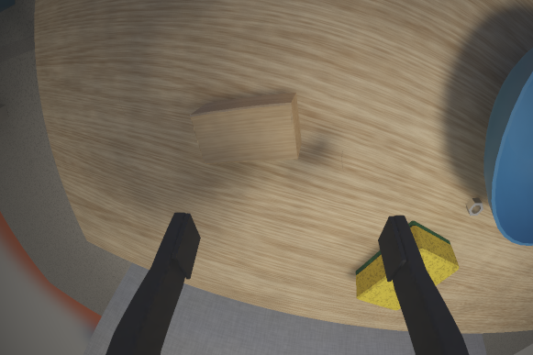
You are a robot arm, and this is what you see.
Which side would I find the nut at (476, 208) on relative to my fingers, left or right? -> right
What lateral correction lines the TCP up with the sponge at (432, 257)? In mm, please. Positive means right. -> +130
State the distance between the gripper fingertips and the spot at pixel (77, 94). In mm, please. -> 271
In which direction and by how much should the end effector translate sideways to align with the spot at pixel (514, 104)? In mm, please. Count right as positive. -> +121
From the fingertips, how far forward (along the gripper axis) is the nut at (476, 208)? In mm, please. -> 65
I need to line up with the spot at pixel (468, 33). How far sideways? In mm, please. Positive means right. -> +126
